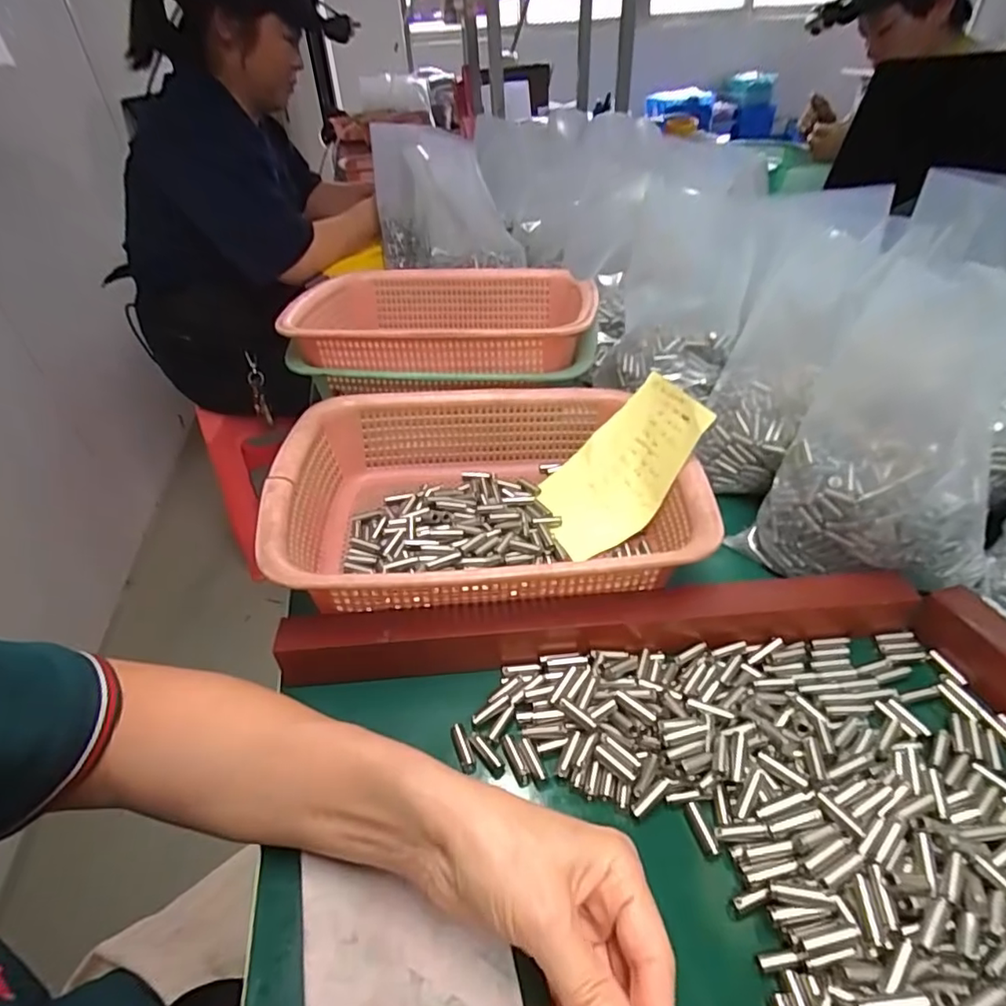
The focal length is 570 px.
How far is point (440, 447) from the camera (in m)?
0.389
